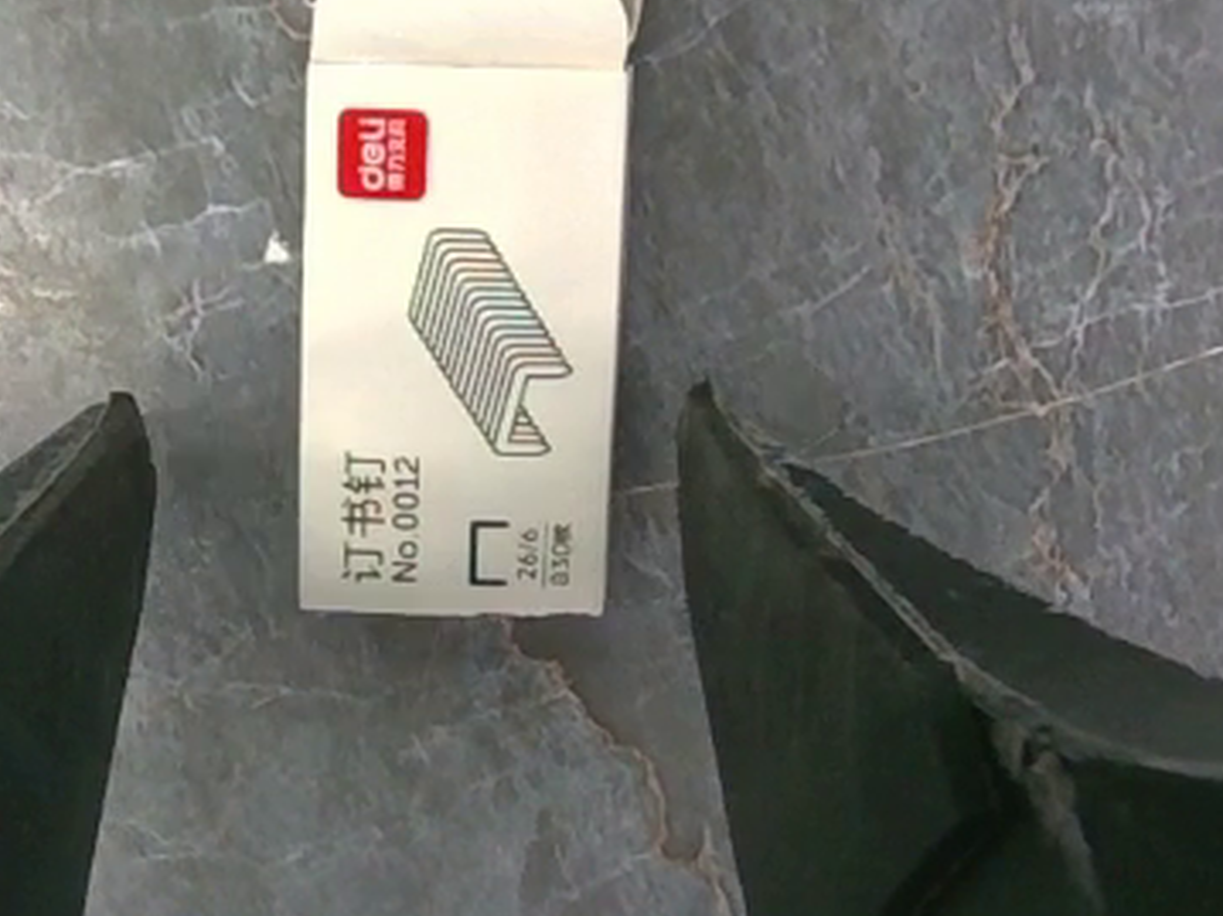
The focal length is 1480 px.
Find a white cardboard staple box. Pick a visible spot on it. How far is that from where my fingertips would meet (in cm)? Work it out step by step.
Where the fingertips would meet: pixel (409, 429), depth ≈ 15.0 cm
White cardboard staple box: pixel (468, 103), depth ≈ 13.8 cm
Ahead = object depth − fingertip depth = 13.8 − 15.0 = -1.2 cm
Right of the fingertips ≈ 0.6 cm
Down from the fingertips ≈ -3.2 cm
Straight-line distance = √(ahead² + right² + down²) = √((-1.2)² + 0.6² + (-3.2)²) = 3.5 cm
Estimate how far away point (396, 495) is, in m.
0.14
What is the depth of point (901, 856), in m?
0.08
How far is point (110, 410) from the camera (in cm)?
14.0
